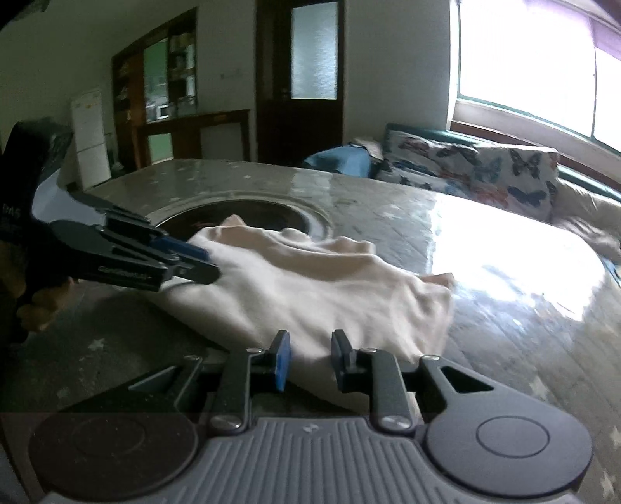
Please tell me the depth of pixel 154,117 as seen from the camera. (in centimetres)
377
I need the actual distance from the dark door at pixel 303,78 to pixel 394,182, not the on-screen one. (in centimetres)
161
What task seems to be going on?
Handling or folding a cloth
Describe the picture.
Black grippers are positioned around a pale cloth on a shiny patterned surface, with a sofa, a door and a bright window in the room behind.
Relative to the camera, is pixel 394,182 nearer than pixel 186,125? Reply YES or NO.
YES
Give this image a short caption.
Two grippers at work in a living room
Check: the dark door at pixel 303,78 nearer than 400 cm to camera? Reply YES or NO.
YES
